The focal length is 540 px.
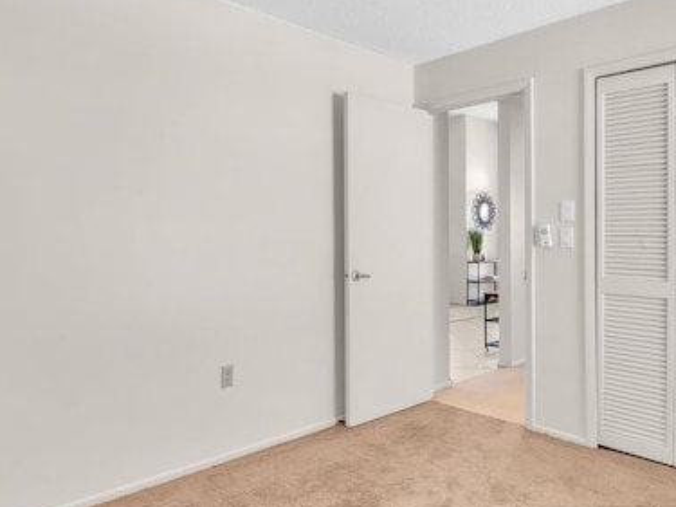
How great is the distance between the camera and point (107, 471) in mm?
2477

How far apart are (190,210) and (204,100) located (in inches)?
22.6

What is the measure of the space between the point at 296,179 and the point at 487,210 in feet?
19.7

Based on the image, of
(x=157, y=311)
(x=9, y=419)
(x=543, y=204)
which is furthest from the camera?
(x=543, y=204)

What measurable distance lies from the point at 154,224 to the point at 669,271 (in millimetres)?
2585

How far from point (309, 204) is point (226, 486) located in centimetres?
160

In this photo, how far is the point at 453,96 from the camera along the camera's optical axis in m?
3.71

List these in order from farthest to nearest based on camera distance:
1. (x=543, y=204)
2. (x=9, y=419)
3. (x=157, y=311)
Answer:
1. (x=543, y=204)
2. (x=157, y=311)
3. (x=9, y=419)

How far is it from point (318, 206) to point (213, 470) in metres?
1.58

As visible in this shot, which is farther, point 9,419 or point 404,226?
point 404,226

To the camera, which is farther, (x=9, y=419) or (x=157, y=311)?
(x=157, y=311)

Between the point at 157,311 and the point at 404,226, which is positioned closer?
the point at 157,311

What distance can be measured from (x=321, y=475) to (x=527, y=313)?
1557 mm

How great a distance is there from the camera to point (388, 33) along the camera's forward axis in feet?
10.9

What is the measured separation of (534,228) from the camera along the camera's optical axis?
10.6 feet

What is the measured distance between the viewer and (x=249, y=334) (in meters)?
2.98

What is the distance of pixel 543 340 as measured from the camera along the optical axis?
3225 millimetres

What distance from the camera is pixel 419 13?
3.02 metres

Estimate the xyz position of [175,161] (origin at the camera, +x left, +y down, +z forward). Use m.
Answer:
(0.80, -0.46, 2.69)

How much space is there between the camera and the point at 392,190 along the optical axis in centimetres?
358

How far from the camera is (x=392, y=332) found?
3587 mm

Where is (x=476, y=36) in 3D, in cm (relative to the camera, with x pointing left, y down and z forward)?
(-87, -135, 337)

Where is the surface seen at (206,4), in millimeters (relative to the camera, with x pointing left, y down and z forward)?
(674, -1276, 2787)
